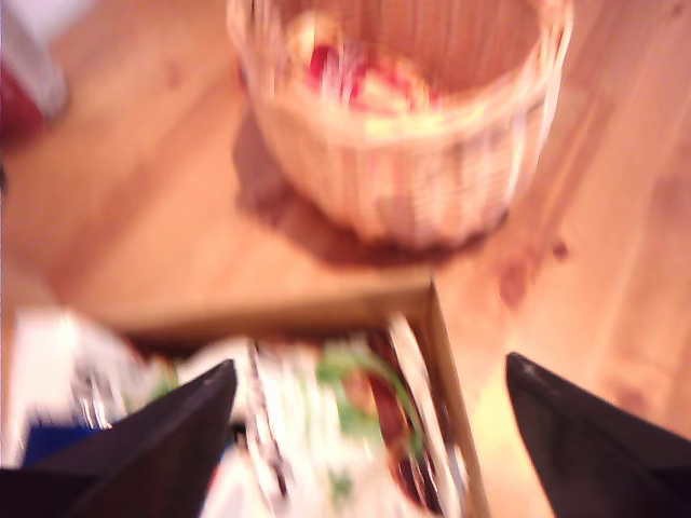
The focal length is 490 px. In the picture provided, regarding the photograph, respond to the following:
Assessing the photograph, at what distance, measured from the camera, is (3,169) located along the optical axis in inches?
16.77

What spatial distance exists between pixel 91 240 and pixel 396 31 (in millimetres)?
290

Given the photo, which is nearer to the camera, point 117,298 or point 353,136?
point 353,136

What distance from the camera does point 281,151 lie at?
30.5 centimetres

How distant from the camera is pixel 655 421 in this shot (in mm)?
286

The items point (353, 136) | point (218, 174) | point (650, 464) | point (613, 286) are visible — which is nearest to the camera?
point (650, 464)

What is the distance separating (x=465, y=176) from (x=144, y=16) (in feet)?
1.39

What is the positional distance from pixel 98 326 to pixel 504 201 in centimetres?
24.7

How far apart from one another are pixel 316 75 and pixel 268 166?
0.10 m

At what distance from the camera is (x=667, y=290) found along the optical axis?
0.32 metres

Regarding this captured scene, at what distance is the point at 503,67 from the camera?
33.1cm

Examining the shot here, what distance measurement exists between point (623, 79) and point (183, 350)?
40.6cm

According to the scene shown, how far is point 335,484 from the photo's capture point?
0.798 feet

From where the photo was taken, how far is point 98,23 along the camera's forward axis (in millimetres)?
507

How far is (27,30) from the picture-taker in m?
0.39

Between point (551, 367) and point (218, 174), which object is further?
point (218, 174)

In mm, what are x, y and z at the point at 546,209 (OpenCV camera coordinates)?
(143, -41, 360)

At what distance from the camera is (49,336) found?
252mm

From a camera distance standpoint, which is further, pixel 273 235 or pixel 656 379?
pixel 273 235

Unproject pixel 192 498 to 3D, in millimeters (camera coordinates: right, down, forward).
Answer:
(-35, 51, 107)

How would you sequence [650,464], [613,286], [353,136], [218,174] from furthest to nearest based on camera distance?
[218,174], [613,286], [353,136], [650,464]

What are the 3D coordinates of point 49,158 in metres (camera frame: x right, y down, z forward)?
(-0.265, -0.093, 0.428)

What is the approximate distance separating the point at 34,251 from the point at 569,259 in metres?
0.40
